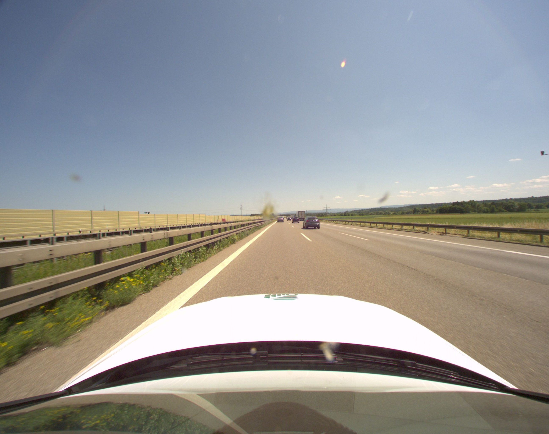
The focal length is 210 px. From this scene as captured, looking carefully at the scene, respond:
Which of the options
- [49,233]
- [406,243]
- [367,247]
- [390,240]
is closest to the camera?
[367,247]

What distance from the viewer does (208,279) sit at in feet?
16.7

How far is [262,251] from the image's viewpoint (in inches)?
366

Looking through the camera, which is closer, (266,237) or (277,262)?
(277,262)

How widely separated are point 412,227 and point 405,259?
1702 cm

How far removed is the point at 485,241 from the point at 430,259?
8.12m

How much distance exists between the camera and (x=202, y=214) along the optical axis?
72508 millimetres

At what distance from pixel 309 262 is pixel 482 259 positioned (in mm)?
5911

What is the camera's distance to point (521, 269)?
5605 millimetres

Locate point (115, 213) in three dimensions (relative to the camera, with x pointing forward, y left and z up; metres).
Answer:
(34.63, 27.40, 0.42)

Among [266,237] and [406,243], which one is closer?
[406,243]

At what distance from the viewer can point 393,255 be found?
795 cm

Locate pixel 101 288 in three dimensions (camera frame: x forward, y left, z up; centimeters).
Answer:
(435, 375, -152)

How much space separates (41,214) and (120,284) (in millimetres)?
31516

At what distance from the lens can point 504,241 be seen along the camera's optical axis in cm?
1144

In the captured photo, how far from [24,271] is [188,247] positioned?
362cm

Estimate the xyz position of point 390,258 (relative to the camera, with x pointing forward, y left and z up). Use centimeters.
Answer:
(738, -403, -150)

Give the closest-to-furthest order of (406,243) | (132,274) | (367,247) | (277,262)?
(132,274) → (277,262) → (367,247) → (406,243)

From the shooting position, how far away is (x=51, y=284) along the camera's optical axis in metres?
2.82

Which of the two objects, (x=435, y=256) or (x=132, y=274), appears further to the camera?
(x=435, y=256)

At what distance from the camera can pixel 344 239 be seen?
13311mm

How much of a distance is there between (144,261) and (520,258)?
1176cm

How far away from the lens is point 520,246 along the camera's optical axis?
32.2ft
